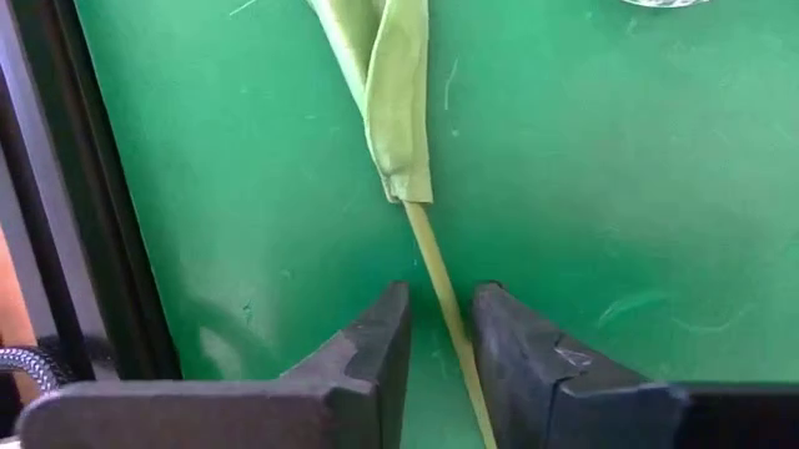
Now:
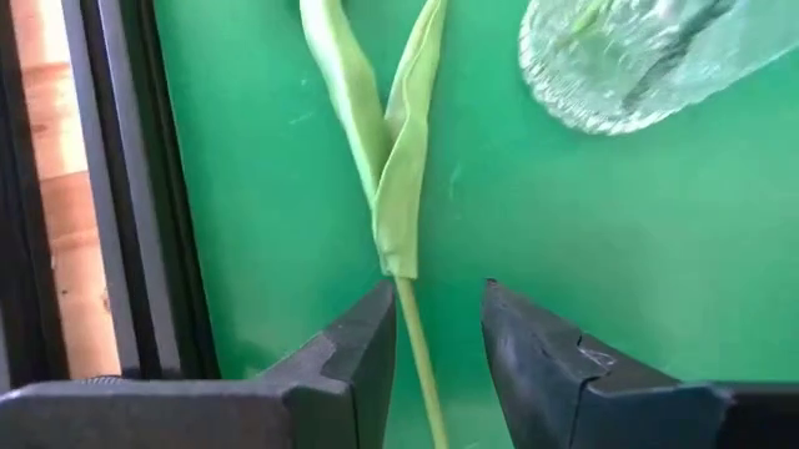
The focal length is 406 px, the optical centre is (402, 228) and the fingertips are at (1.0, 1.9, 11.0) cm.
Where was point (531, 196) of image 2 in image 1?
[557, 100]
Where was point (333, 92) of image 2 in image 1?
out of view
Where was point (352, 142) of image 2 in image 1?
[323, 18]
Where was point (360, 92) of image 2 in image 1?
out of view
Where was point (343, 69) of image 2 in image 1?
out of view
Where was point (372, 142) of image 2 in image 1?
[352, 16]
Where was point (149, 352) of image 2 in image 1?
[65, 312]
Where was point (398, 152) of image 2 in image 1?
[389, 30]
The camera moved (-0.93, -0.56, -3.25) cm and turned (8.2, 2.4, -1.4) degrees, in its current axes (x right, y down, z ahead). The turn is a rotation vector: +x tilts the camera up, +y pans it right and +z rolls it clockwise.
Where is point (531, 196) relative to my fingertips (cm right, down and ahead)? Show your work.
Match in image 1: (557, 100)
Lens distortion: small
Corrected for the turn = (557, 100) rotated by (-8.2, -2.4, 1.4) degrees = (535, 166)
Disparity in y = 166 - 196 = -30 px
Pixels from centre = 166 - 228 = -62 px
Depth = (focal length * move down - pixels from centre * move ahead) / disparity = (406 * (-0.56) - (-62) * (-3.25)) / (-30) = (-227.36 - 201.5) / (-30) = -428.86 / (-30) = 14.3 cm
Right of the camera = (x - centre x) * depth / focal length = (531 - 402) * 14.3 / 406 = 4.5 cm
Down from the camera = (y - centre y) * depth / focal length = (196 - 228) * 14.3 / 406 = -1.1 cm
From the fingertips = (right, down, depth) - fingertips = (4.5, -1.1, 14.3) - (1.0, 1.9, 11.0) = (3.5, -3.0, 3.3) cm
Would the fingertips close on that exact spot? no
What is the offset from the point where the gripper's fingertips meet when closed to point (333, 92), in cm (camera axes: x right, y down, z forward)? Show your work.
Match in image 1: out of view, so can't triangulate
Estimated depth ~ 12.9 cm
Right of the camera = (x - centre x) * depth / focal length = (333 - 402) * 12.9 / 406 = -2.2 cm
Down from the camera = (y - centre y) * depth / focal length = (92 - 228) * 12.9 / 406 = -4.3 cm
From the fingertips = (right, down, depth) - fingertips = (-2.2, -4.3, 12.9) - (1.0, 1.9, 11.0) = (-3.2, -6.2, 1.9) cm
Would the fingertips close on that exact spot? no
